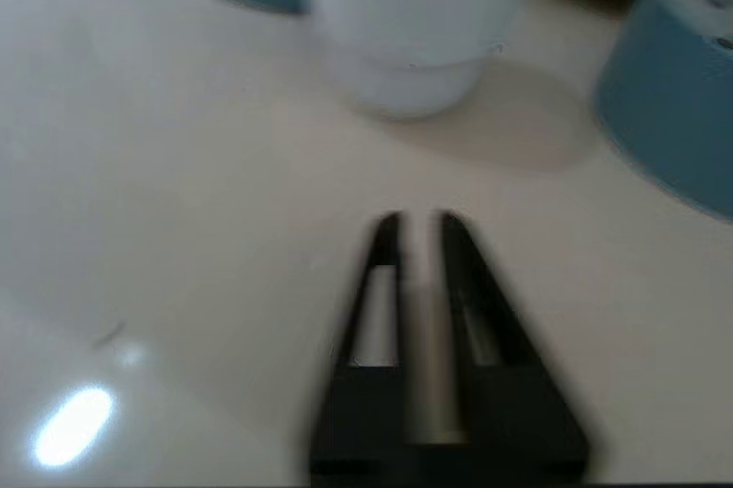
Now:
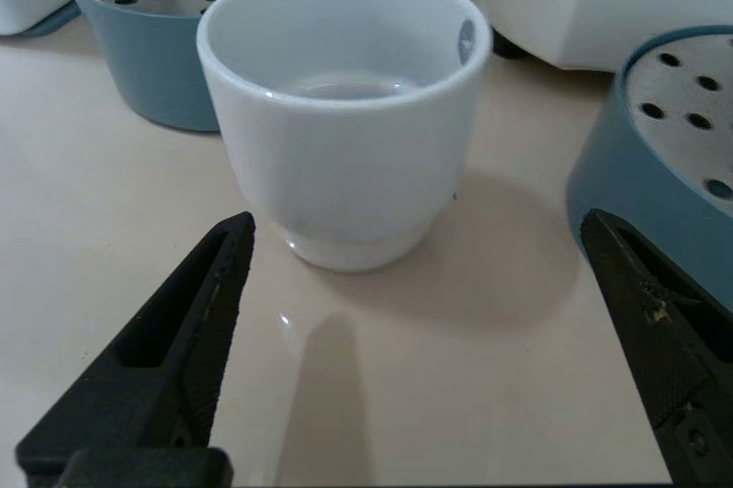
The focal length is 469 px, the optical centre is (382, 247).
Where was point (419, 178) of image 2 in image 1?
[470, 17]
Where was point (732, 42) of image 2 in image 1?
out of view
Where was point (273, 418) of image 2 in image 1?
[328, 210]
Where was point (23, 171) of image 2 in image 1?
[112, 24]
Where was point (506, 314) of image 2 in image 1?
[530, 163]
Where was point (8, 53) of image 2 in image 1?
out of view
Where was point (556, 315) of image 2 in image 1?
[573, 168]
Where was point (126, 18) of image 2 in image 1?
out of view
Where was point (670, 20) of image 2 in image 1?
out of view
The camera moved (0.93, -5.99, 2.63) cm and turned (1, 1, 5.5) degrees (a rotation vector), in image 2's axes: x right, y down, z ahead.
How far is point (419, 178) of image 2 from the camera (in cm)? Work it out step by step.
Match in image 1: (470, 17)
Lens distortion: small
Corrected for the turn = (470, 17) rotated by (-1, -1, -5.5) degrees = (439, 21)
Shift in y = 21 - 178 = -157 px
Pixels from centre = 21 - 247 = -226 px
Depth = (focal length * move down - pixels from centre * move ahead) / shift = (469 * (-5.99) - (-226) * 2.63) / (-157) = (-2809.31 - (-594.38)) / (-157) = -2214.93 / (-157) = 14.1 cm
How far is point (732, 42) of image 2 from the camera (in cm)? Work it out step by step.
Match in image 1: out of view, so can't triangulate
Depth: about 18.8 cm
